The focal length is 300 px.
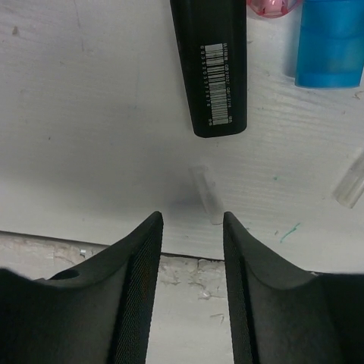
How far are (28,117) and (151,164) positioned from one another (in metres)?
0.06

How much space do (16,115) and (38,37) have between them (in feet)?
0.12

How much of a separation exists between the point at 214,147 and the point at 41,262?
0.393 ft

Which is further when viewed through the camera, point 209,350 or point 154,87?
point 209,350

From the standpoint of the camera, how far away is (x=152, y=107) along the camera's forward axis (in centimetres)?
13.1

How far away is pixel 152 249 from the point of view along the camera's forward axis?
116 millimetres

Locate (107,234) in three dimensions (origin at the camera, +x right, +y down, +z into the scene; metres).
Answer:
(-0.042, 0.030, 0.170)

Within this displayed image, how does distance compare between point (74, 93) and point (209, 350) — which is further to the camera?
point (209, 350)

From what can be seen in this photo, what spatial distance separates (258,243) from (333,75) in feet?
0.23

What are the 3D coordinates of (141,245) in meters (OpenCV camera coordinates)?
(-0.013, 0.021, 0.101)

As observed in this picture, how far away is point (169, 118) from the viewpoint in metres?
0.13

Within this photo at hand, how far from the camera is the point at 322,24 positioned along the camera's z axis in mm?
102

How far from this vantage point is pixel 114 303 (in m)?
0.07

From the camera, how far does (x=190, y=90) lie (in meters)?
0.12

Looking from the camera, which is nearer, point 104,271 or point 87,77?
point 104,271

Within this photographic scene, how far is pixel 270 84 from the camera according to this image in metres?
0.12

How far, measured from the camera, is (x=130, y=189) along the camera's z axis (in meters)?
0.15
